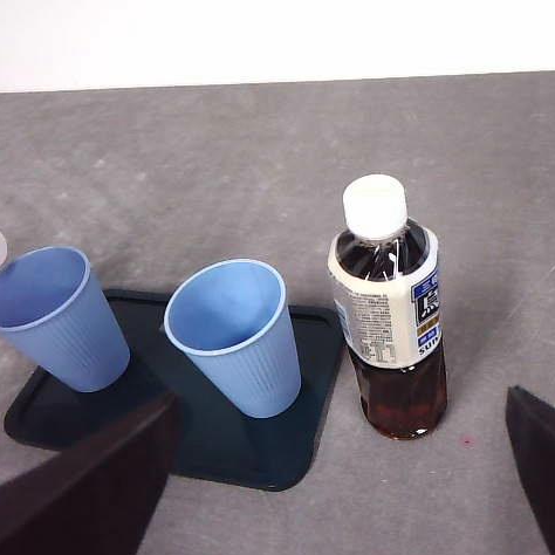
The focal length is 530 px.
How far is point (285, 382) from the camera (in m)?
0.39
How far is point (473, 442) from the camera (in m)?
0.38
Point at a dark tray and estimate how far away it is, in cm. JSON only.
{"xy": [231, 447], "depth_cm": 39.6}
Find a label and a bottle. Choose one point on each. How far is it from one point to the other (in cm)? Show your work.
Label: pixel (389, 319), depth ≈ 28.1 cm
Bottle: pixel (384, 257), depth ≈ 26.4 cm
Gap in the image plane ≈ 3.3 cm
Depth gap = 28.1 − 26.4 = 1.7 cm
Straight-line distance = √(gap in the image plane² + depth gap²) = √(3.3² + 1.7²) = 3.7 cm
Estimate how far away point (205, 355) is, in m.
0.33
